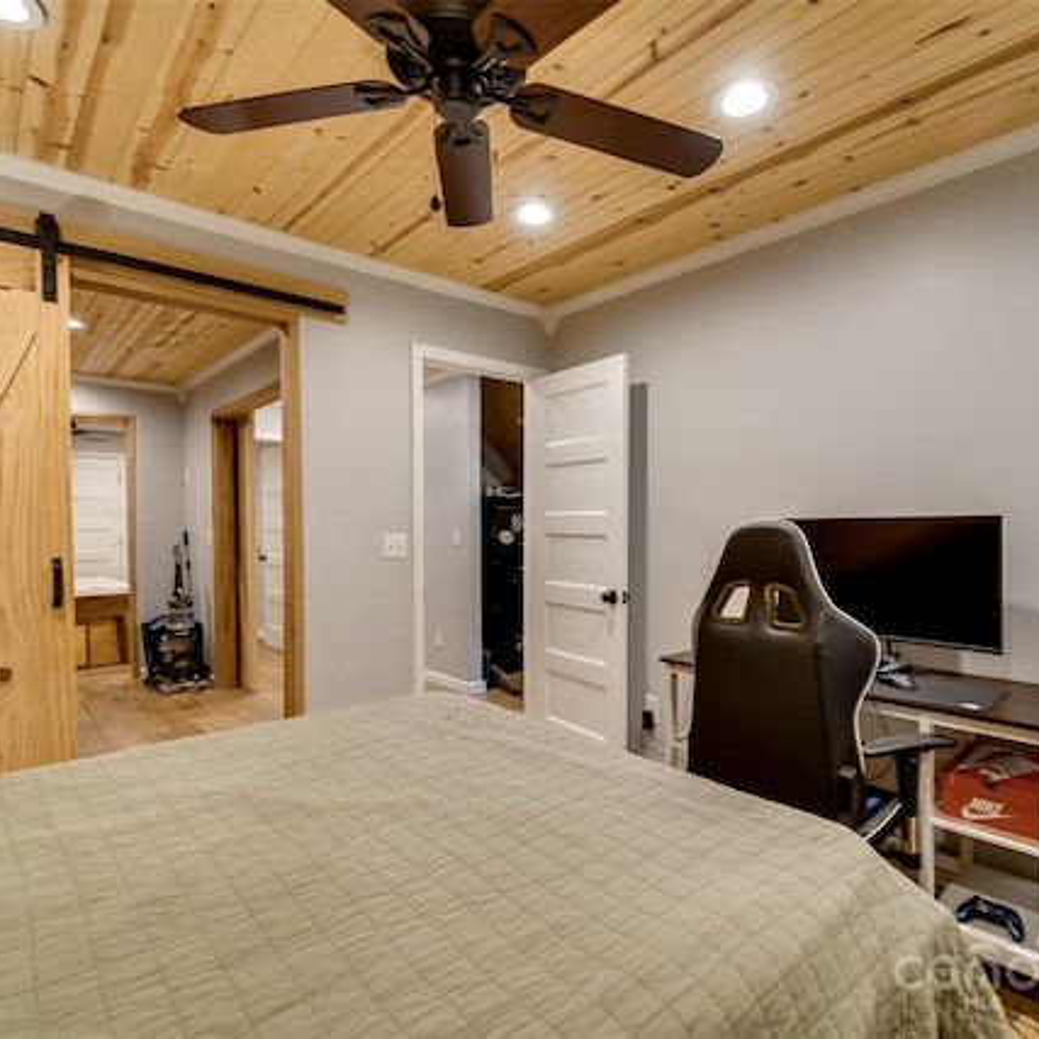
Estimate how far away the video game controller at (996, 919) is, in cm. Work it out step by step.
Edges: (954, 910), (1026, 935)
Physical size ≈ 23.1 cm
Size in the image = √((1026 - 954)² + (935 - 910)²) = 76 px
Focal length ≈ 640 px
Depth = focal length × physical size / size in the image = 640 × 23.1 / 76 = 194.5 cm
